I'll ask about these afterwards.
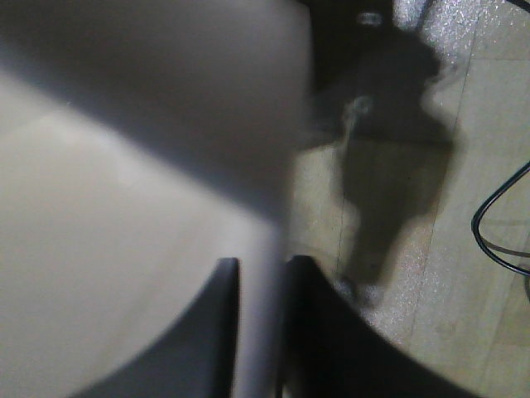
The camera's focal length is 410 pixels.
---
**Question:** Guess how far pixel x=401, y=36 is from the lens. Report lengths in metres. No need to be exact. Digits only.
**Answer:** 0.60

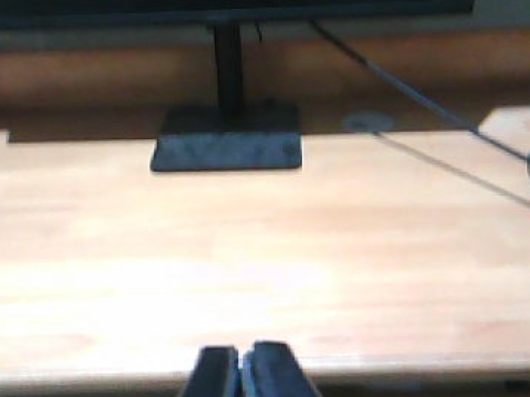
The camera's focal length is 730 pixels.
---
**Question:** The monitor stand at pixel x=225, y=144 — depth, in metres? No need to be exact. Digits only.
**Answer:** 0.88

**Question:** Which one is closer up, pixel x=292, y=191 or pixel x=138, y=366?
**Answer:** pixel x=138, y=366

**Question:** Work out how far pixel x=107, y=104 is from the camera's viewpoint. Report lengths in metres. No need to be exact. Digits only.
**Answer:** 1.01

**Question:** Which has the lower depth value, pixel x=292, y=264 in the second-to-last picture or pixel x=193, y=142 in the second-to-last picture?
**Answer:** pixel x=292, y=264 in the second-to-last picture

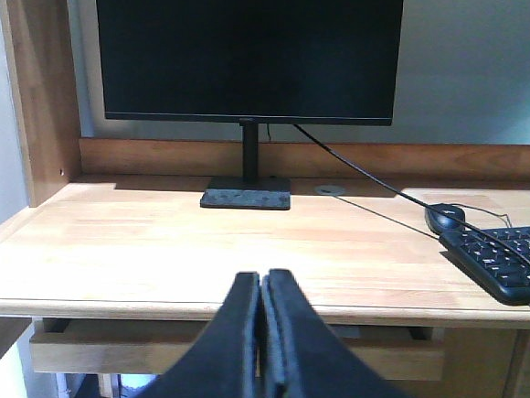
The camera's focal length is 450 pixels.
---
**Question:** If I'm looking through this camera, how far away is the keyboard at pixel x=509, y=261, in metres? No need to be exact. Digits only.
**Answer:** 0.61

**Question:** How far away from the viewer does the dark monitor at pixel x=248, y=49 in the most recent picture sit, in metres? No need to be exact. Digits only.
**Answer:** 0.80

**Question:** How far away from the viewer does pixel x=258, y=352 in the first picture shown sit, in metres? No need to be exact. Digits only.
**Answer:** 0.15

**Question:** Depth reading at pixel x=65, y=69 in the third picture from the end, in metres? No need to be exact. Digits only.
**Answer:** 0.24

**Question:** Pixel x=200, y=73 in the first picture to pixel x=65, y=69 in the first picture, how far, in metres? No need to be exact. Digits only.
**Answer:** 0.08

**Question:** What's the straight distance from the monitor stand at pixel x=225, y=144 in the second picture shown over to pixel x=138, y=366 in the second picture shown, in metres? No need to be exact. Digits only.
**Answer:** 0.38

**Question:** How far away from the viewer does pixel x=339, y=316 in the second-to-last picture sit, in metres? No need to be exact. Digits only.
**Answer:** 0.60

